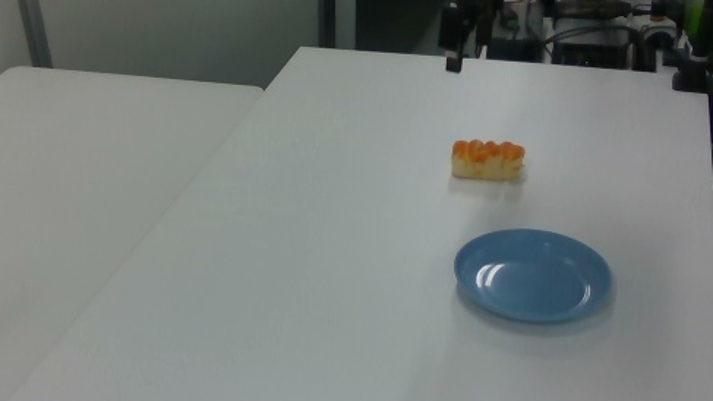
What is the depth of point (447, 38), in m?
1.20
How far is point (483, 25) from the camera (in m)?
1.27
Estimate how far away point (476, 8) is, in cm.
119.1
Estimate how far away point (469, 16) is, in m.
1.20
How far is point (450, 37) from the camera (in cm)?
120.9
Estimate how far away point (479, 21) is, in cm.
127.4
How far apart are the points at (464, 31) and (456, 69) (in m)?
0.05
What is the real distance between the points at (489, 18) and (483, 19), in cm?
0.9
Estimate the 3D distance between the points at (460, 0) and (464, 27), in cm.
3.6
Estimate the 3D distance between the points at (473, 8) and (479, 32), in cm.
10.0
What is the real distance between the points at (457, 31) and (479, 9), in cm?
5.0
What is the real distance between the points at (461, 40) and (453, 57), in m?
0.03
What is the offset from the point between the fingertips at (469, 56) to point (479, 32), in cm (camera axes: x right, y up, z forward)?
1.9, 3.8, 1.7
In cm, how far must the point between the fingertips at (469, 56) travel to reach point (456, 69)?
5.6
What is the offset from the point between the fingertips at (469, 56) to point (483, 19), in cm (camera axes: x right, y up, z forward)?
2.1, 5.3, 0.2
